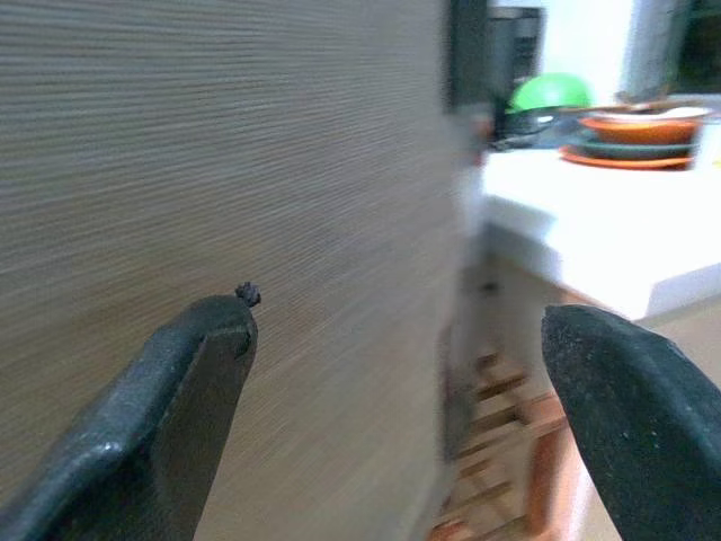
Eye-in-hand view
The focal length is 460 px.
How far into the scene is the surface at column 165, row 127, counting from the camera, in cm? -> 10.2
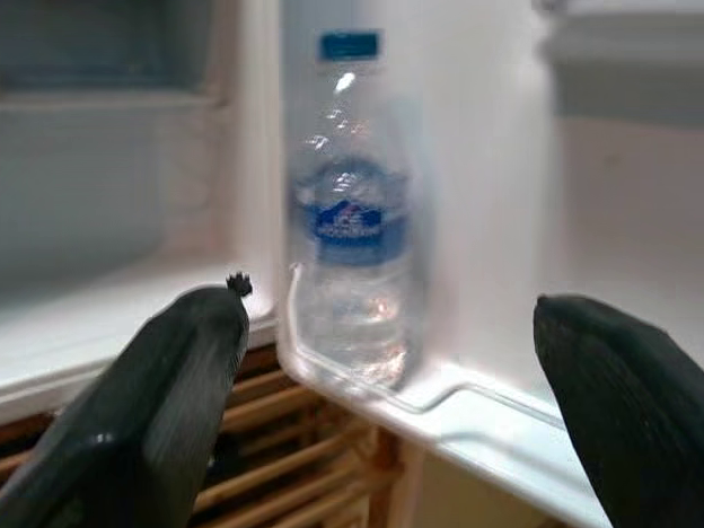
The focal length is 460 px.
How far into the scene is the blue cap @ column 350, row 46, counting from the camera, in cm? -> 21.3
